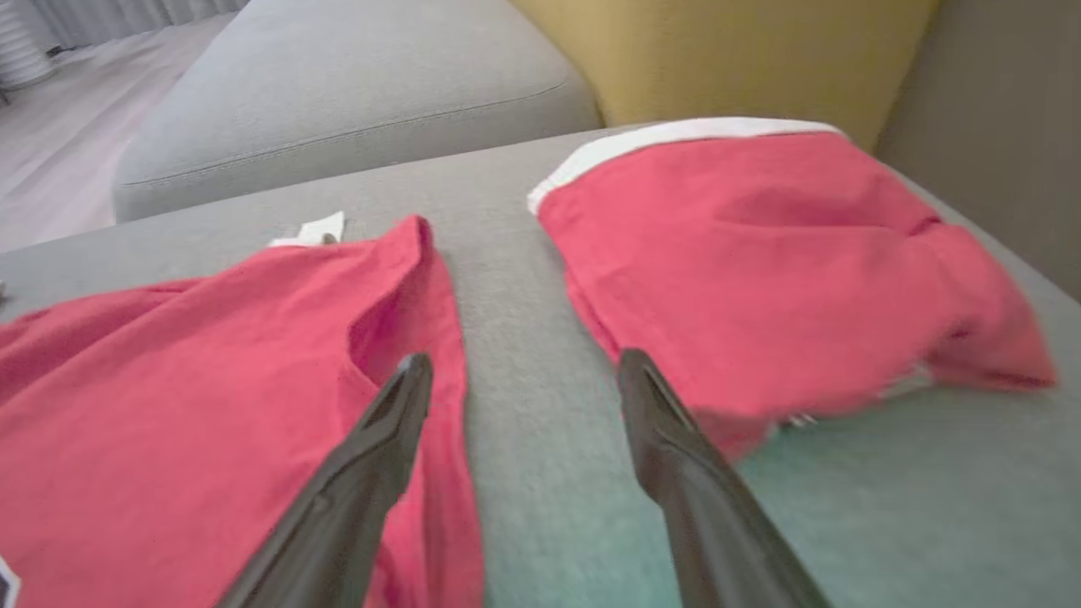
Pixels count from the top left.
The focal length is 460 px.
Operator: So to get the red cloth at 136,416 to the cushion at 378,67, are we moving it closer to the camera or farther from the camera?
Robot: farther
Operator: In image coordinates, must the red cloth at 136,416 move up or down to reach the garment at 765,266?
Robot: up
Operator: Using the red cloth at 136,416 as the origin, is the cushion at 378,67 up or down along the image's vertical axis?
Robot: up
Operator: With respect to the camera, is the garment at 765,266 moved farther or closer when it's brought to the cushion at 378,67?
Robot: farther
